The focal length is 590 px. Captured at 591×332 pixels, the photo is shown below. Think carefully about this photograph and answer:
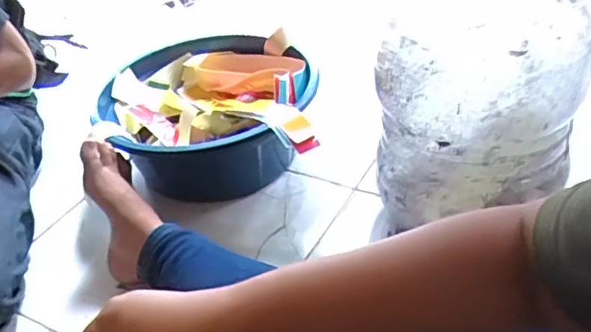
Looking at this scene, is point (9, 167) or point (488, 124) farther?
point (9, 167)

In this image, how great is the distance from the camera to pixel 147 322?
0.368 metres

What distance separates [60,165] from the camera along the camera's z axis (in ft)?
4.481

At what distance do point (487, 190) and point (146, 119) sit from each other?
57.3 cm

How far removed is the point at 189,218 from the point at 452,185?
0.429 metres

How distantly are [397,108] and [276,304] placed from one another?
0.359m

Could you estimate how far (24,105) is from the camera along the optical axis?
101.2 centimetres

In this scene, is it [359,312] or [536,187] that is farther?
[536,187]

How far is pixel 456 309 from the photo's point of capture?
0.365 meters

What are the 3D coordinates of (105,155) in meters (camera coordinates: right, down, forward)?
(-0.264, -0.015, 0.821)

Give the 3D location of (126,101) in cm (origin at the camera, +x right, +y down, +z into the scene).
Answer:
(-28.7, -11.0, 100.1)

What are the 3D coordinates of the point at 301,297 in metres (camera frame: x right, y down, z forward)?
(0.004, 0.083, 0.370)

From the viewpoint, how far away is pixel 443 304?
0.367m

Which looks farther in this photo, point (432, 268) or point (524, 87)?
point (524, 87)

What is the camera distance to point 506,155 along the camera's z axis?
2.144 feet

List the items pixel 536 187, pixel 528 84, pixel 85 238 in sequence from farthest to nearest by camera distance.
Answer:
pixel 85 238 → pixel 536 187 → pixel 528 84

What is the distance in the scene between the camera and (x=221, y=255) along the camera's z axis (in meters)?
0.740

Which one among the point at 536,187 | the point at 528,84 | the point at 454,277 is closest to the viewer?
the point at 454,277

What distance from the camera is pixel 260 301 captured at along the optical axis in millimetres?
369

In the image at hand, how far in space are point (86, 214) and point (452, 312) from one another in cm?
69.8

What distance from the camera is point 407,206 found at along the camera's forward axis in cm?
74.9

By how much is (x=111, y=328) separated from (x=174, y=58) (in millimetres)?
795

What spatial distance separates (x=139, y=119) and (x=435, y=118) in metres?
0.540
